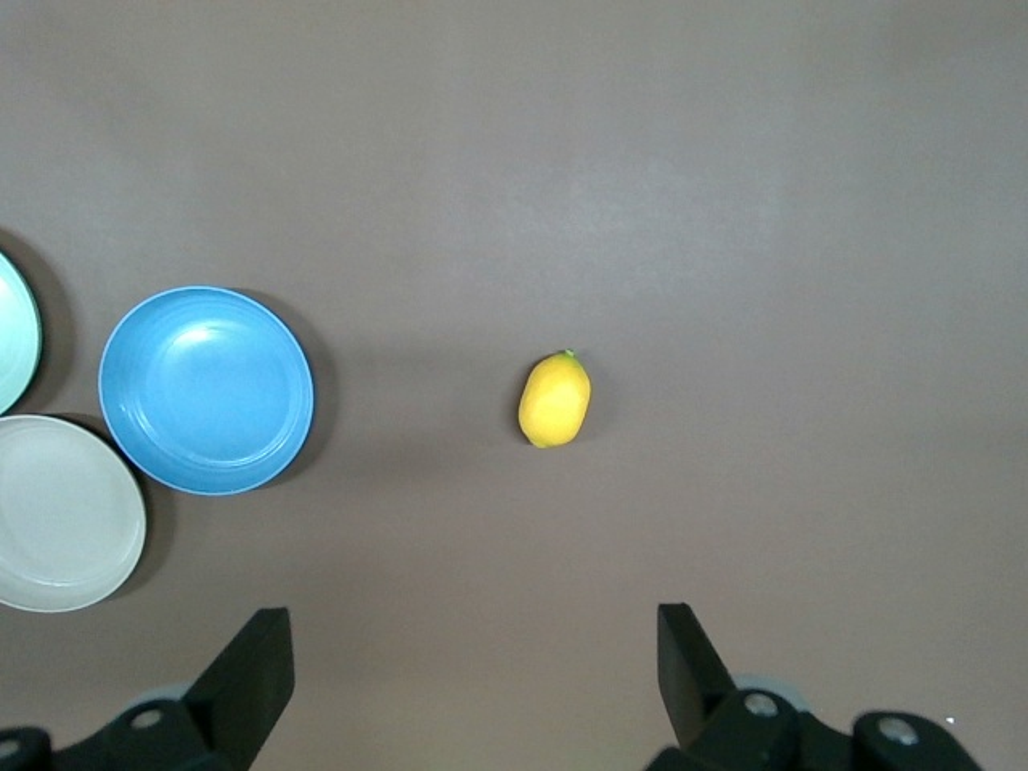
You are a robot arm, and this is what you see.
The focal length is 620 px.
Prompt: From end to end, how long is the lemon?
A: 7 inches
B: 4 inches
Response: B

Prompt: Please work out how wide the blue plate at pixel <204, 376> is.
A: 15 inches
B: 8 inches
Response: B

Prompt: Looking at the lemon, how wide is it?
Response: 2 inches

